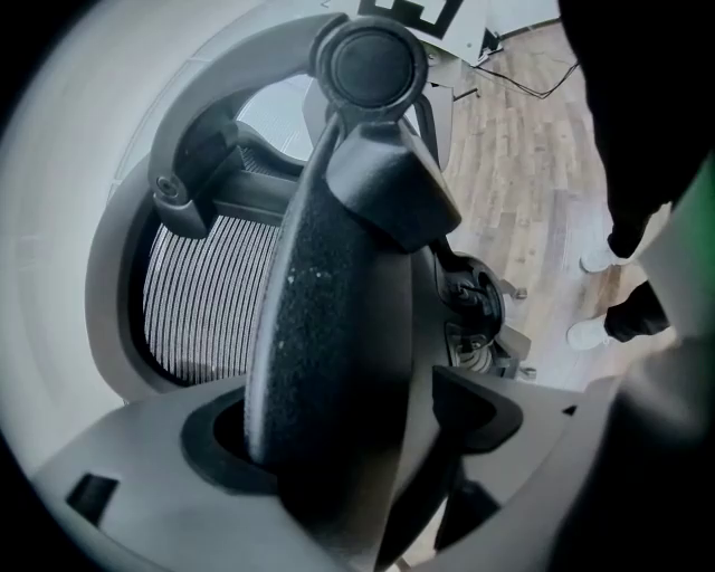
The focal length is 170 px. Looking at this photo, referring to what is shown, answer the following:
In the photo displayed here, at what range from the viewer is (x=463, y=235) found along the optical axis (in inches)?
38.88

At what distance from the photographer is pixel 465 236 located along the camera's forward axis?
973 mm

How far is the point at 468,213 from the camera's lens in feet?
3.193

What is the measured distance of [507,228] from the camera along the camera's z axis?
0.743 metres

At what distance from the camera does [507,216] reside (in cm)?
74.7

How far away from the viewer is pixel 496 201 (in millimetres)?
811
